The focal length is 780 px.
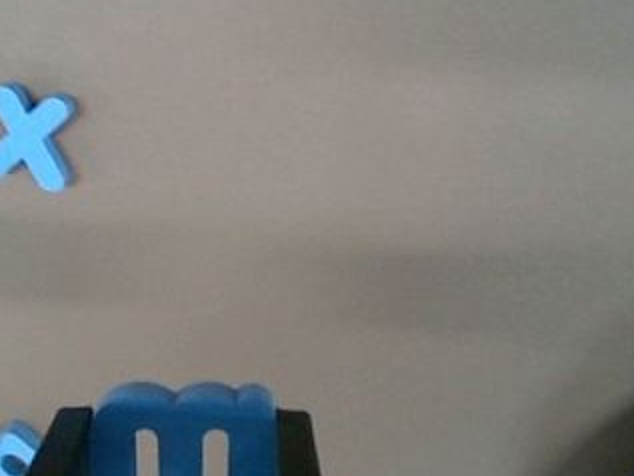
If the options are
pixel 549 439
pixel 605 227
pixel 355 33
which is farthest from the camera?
pixel 549 439

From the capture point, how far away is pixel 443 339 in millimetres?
281

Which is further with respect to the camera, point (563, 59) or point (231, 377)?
point (231, 377)

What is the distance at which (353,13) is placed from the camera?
0.779ft

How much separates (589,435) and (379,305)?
0.09 meters

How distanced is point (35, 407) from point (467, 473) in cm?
16.4

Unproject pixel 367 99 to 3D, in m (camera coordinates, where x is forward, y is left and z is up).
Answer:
(0.248, -0.015, 0.044)

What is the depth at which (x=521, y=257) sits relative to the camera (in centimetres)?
27.0

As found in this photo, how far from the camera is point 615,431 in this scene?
29.6cm

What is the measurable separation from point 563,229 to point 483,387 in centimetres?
6.4

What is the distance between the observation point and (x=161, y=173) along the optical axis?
255mm

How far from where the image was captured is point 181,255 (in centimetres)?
26.7

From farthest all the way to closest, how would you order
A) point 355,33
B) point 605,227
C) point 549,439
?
1. point 549,439
2. point 605,227
3. point 355,33

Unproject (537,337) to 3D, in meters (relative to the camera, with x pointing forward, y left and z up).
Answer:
(0.281, -0.075, -0.034)

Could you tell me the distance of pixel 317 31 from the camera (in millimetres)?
239

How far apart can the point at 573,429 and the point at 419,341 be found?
66 millimetres

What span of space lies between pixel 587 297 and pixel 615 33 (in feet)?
0.29

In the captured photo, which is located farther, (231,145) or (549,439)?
(549,439)

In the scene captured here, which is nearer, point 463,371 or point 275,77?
point 275,77

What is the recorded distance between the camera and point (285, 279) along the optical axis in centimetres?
27.1

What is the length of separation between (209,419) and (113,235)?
5.12 inches

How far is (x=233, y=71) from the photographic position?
0.798 ft

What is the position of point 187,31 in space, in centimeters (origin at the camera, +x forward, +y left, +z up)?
(23.8, 4.1, 6.5)
